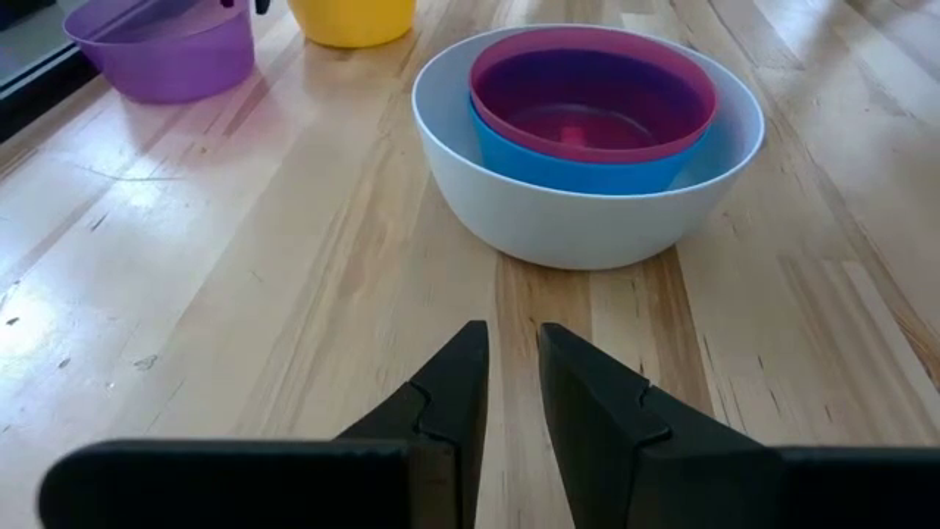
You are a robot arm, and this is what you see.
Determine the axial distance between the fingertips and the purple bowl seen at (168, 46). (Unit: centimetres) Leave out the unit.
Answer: 23.6
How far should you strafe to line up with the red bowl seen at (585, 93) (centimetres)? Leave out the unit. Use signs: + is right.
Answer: +5.5
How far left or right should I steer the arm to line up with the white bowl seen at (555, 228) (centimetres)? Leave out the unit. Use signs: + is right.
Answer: +2.2
